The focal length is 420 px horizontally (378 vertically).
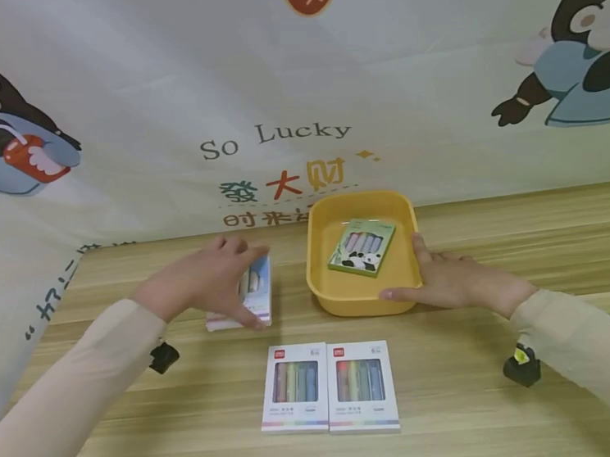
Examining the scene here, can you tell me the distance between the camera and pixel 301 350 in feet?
1.82

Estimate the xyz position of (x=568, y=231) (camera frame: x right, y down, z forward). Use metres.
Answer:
(0.398, 0.005, 0.652)

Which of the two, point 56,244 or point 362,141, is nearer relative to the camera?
point 362,141

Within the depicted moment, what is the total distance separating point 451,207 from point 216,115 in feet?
1.46

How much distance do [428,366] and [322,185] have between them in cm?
34.0

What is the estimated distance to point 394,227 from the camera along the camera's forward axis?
0.71 meters

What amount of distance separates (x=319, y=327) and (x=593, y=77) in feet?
1.59

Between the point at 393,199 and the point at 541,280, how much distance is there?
9.60 inches

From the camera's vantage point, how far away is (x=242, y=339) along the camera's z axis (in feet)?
2.00

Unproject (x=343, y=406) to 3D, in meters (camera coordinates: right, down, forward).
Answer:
(0.045, 0.231, 0.492)

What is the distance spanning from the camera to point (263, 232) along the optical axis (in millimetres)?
776

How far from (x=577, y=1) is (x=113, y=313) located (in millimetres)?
565

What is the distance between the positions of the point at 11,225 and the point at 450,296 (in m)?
0.66

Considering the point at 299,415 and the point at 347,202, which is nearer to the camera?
the point at 299,415

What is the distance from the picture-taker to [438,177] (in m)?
0.69

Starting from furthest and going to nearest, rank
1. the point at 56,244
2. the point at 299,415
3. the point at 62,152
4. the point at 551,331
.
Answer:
the point at 56,244
the point at 62,152
the point at 299,415
the point at 551,331

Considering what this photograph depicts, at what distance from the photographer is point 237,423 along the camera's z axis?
49.7 centimetres

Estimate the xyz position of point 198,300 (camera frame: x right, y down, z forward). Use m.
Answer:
(-0.112, 0.084, 0.440)

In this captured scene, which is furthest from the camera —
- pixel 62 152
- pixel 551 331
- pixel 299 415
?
pixel 62 152

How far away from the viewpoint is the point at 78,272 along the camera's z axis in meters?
0.77

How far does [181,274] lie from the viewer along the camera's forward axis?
1.428 feet

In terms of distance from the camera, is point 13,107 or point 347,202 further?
point 347,202

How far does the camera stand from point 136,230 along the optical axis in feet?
2.53
